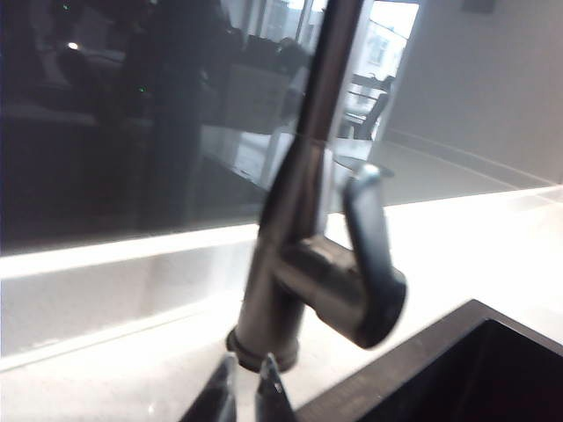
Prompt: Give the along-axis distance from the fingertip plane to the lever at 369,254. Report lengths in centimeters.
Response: approximately 7.3 centimeters

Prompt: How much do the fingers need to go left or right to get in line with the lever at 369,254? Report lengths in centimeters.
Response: right: 4.2 centimeters

